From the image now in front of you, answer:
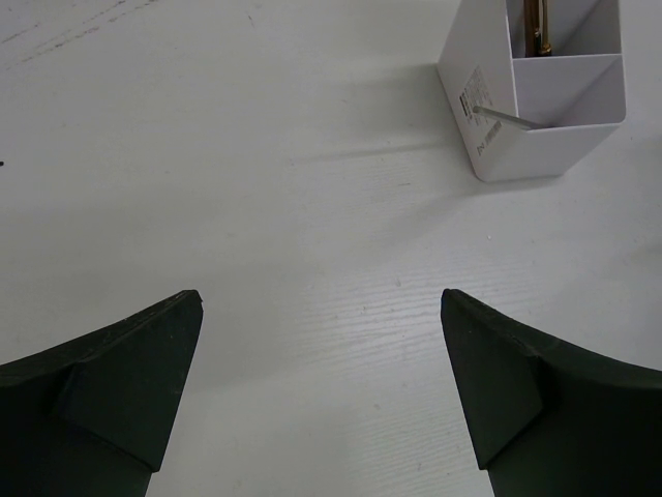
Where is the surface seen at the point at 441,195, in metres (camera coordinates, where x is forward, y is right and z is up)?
(0.343, 0.091, 0.050)

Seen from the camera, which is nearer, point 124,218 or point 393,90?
point 124,218

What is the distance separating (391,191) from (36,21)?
1.180 feet

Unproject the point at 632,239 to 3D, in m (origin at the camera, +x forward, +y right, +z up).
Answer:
(0.347, 0.259, 0.013)

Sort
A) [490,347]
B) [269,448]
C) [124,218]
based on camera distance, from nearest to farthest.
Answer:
[490,347] < [269,448] < [124,218]

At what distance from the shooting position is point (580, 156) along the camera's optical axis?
33.5 cm

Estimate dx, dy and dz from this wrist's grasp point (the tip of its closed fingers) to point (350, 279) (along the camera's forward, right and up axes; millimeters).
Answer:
(156, 18, -2)

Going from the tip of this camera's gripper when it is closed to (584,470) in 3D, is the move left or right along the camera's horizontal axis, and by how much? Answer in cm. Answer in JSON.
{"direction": "right", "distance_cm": 4.8}

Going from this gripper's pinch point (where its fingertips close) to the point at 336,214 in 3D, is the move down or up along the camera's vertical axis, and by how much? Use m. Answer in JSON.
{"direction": "up", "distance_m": 0.048}

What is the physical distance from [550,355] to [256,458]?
0.729 feet

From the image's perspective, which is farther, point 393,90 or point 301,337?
point 393,90

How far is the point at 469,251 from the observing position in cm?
32.6

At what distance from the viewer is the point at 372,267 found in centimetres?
31.1

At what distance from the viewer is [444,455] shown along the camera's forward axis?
0.266 m

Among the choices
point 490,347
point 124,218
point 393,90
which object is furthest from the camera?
point 393,90

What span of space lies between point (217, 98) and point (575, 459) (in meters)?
0.366

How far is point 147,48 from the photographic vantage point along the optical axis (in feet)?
1.214

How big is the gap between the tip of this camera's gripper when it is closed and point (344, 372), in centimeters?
14.6

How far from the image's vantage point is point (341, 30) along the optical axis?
40.5cm

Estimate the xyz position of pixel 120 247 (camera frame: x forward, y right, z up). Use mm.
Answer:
(296, -157, 5)

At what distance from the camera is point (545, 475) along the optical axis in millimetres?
79

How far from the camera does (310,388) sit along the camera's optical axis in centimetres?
27.3

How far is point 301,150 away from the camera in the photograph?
34.5 cm

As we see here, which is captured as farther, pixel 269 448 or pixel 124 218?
pixel 124 218

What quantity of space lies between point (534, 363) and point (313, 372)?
212 millimetres

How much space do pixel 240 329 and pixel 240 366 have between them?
25 mm

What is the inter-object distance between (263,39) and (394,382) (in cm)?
33.5
